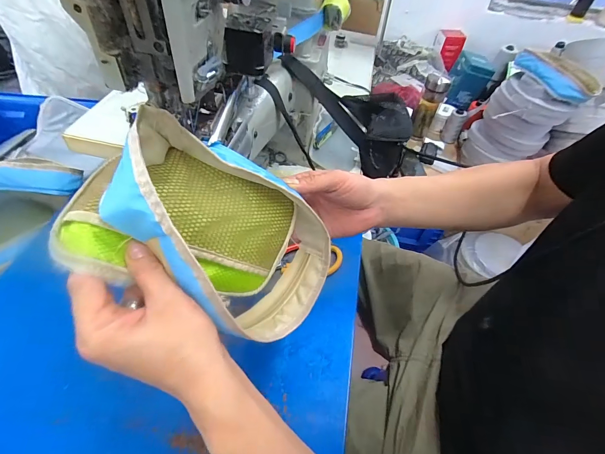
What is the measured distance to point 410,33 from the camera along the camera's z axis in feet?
4.188

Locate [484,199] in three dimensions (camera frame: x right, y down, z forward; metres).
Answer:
(0.227, -0.035, 0.397)

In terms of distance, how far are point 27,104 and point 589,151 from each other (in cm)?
129.2

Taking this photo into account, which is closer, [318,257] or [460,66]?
[318,257]

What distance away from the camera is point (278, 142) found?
0.559 metres

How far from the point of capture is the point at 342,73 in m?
0.962

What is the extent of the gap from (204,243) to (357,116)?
510mm

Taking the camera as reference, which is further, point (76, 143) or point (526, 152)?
point (526, 152)

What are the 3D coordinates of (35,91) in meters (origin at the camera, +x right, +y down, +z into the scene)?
(-0.964, -0.490, 1.149)

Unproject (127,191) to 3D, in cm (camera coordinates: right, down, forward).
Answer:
(-12.5, -2.6, 22.6)

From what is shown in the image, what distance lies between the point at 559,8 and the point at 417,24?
0.524m

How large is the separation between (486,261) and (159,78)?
1051 millimetres

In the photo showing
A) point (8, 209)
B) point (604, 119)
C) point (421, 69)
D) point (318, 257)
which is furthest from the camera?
point (421, 69)

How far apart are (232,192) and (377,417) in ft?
1.254

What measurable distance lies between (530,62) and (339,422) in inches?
38.30

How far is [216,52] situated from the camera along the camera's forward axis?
265mm

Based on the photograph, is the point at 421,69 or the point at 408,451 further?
the point at 421,69

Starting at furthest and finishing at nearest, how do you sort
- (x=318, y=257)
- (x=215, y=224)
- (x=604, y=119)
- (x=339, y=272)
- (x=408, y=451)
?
(x=604, y=119) > (x=339, y=272) > (x=408, y=451) > (x=318, y=257) > (x=215, y=224)

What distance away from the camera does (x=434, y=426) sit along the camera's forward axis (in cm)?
40.3

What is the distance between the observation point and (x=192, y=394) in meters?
0.221

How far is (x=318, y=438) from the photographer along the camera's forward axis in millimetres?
379

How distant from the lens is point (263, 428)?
0.775ft

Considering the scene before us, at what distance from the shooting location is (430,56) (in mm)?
1218
